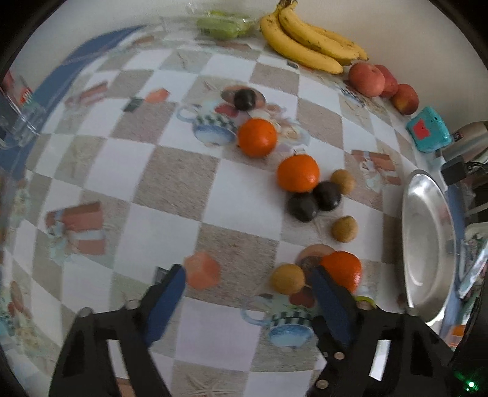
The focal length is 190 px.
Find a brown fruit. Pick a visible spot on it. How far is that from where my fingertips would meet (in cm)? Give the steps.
Where the fingertips would meet: pixel (246, 263), depth ≈ 13.1 cm
Brown fruit: pixel (287, 278), depth ≈ 13.2 cm
Ahead = object depth - fingertip depth = 13.2 - 13.1 = 0.1 cm
Right of the fingertips ≈ 3.0 cm
Down from the fingertips ≈ 1.3 cm
Distance = sqrt(ahead^2 + right^2 + down^2) = sqrt(0.1^2 + 3.0^2 + 1.3^2) = 3.3 cm
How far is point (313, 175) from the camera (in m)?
0.147
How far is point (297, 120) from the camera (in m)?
0.195
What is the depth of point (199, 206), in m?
0.153
